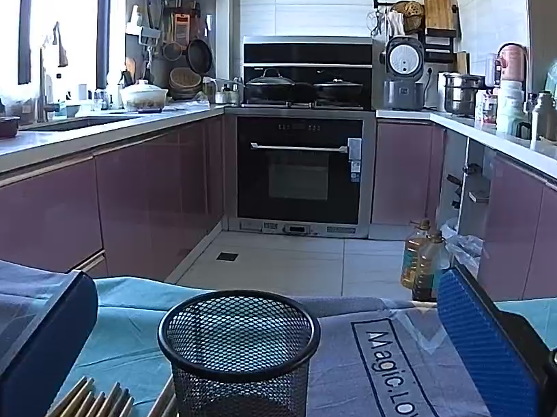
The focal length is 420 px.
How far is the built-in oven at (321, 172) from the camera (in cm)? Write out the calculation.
True span ≈ 88.3 cm
Opposite edges: (231, 167), (372, 175)
Span in pixels = sqrt((372 - 231)^2 + (175 - 167)^2) = 141 px
Depth = focal length * true span / span in pixels = 420 * 88.3 / 141 = 263.0 cm
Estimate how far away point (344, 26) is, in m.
2.890
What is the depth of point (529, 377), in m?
0.060
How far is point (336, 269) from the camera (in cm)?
218.7
